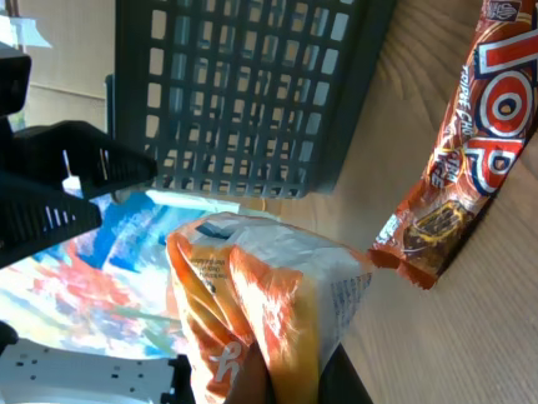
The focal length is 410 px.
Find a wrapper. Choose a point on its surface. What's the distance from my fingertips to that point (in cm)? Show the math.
Where the fingertips would meet: pixel (284, 372), depth ≈ 9.5 cm
Wrapper: pixel (523, 26), depth ≈ 16.8 cm
Ahead = object depth - fingertip depth = 16.8 - 9.5 = 7.3 cm
Right of the fingertips ≈ 10.0 cm
Down from the fingertips ≈ -11.7 cm
Straight-line distance = √(ahead² + right² + down²) = √(7.3² + 10.0² + (-11.7)²) = 17.0 cm
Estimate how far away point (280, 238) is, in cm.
8.7
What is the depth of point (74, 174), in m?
0.337
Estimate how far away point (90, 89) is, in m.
0.867
